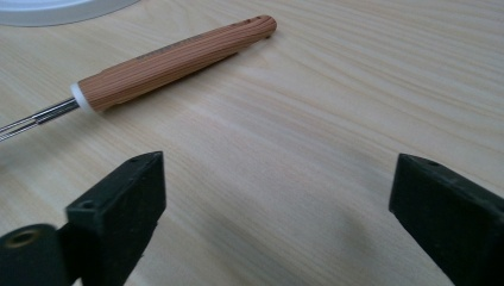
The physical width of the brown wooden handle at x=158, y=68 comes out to 1.8 centimeters.
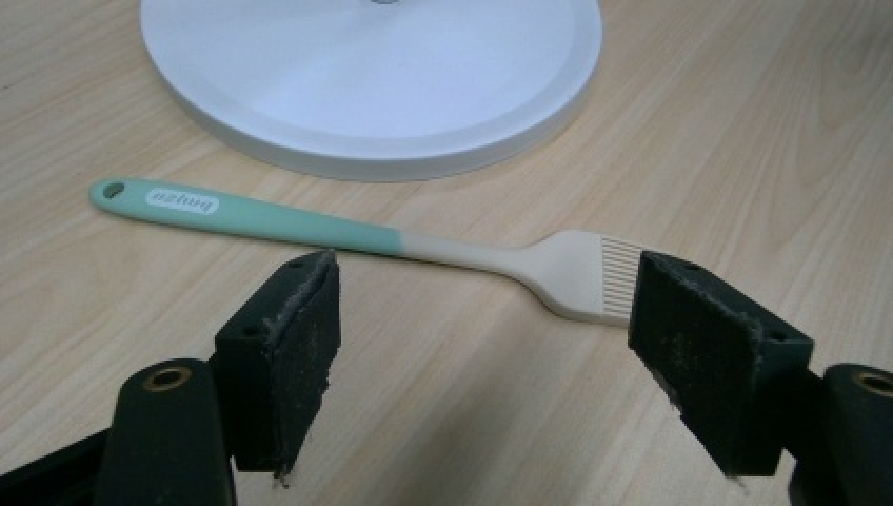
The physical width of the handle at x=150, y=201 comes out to 1.2 centimeters.
